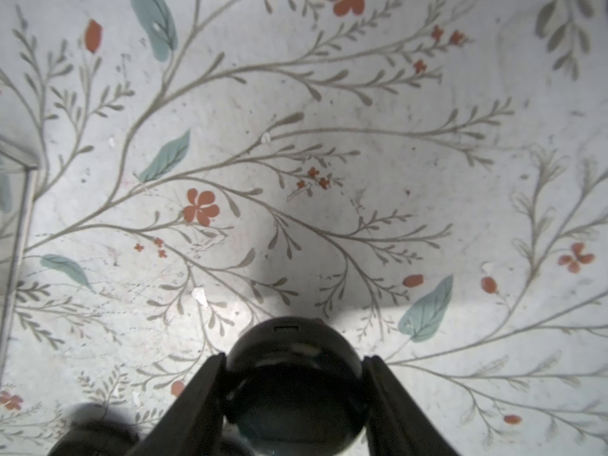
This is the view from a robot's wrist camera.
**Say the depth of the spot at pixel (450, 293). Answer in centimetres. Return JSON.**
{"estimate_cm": 11.3}

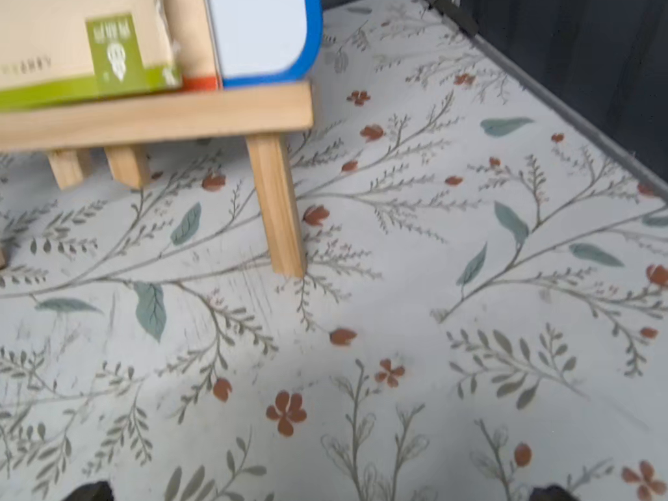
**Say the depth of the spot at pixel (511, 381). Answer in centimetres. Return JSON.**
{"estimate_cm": 17.9}

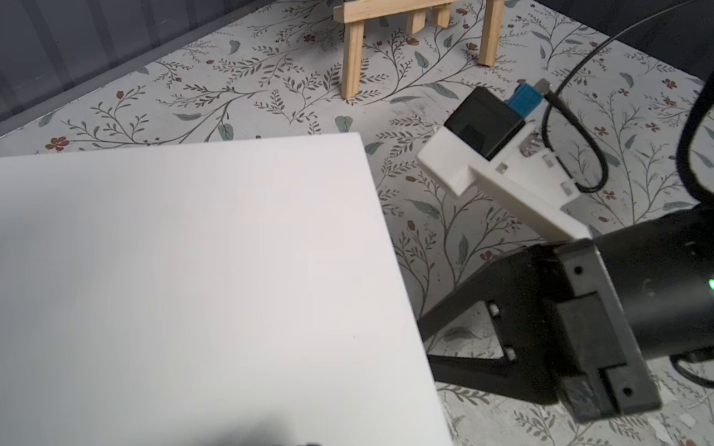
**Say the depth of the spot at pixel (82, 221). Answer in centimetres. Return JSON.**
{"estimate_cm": 11.8}

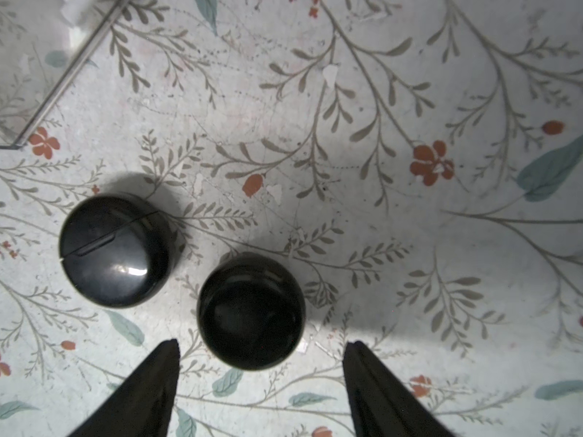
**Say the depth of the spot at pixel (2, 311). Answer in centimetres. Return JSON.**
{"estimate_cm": 11.7}

